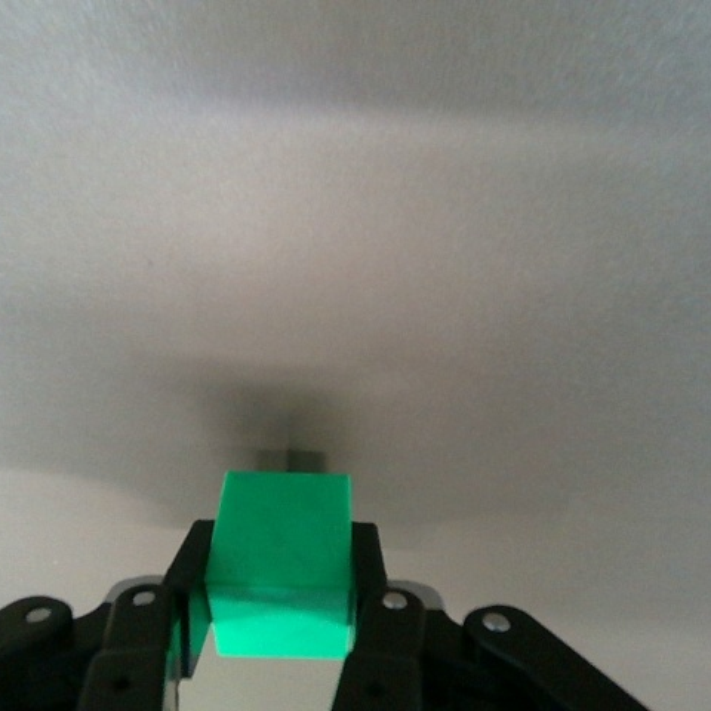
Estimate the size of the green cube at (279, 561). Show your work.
Actual size: about 4.6 cm
Edge pixels: (279, 473), (279, 656)
Size in pixels = 656 - 473 = 183 px
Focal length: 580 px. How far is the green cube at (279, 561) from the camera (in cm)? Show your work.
Distance from the camera = focal length * actual size / size in pixels = 580 * 4.6 / 183 = 14.6 cm
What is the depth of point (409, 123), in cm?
11.2
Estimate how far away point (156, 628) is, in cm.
10.5
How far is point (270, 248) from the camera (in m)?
0.130
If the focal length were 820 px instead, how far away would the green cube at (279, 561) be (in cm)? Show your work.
Distance from the camera = focal length * actual size / size in pixels = 820 * 4.6 / 183 = 20.6 cm
